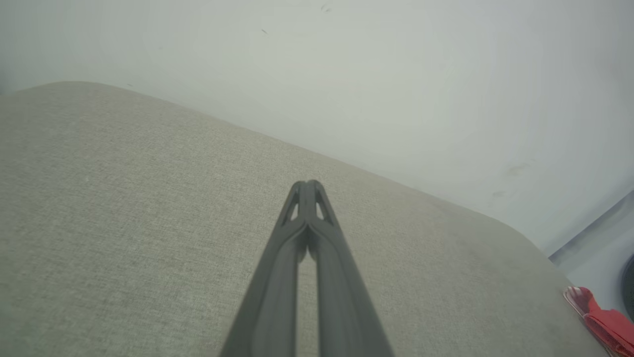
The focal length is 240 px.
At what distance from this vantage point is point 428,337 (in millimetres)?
235

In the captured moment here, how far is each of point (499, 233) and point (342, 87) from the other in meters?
0.490

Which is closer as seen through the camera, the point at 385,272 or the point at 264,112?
the point at 385,272

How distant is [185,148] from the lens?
0.321m

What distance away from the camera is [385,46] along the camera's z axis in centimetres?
55.2

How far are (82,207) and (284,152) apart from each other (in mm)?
284

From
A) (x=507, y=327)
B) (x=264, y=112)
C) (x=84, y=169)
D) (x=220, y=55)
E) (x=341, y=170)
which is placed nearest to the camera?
(x=84, y=169)

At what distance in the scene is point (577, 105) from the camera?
0.647 meters

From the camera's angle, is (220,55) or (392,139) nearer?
(220,55)

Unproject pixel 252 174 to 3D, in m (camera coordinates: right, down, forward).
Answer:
(-0.087, 0.005, 0.331)

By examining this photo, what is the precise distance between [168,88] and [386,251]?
0.602 m

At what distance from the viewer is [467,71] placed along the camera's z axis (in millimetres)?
588

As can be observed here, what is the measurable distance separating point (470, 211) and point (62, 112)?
0.753m

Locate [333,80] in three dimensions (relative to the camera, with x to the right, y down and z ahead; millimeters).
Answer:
(42, -219, 584)

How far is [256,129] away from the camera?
638 millimetres

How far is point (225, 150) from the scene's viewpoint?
0.356m

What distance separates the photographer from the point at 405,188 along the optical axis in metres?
0.519

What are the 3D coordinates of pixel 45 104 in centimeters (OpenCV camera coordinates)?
(-35.5, -8.8, 29.8)

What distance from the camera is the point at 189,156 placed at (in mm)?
310

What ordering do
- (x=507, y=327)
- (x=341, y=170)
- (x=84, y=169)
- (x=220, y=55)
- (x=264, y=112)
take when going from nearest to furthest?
(x=84, y=169) → (x=507, y=327) → (x=341, y=170) → (x=220, y=55) → (x=264, y=112)

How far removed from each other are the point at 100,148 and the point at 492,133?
0.859 m

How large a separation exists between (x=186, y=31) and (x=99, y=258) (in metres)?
0.518

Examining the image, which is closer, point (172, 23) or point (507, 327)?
point (507, 327)
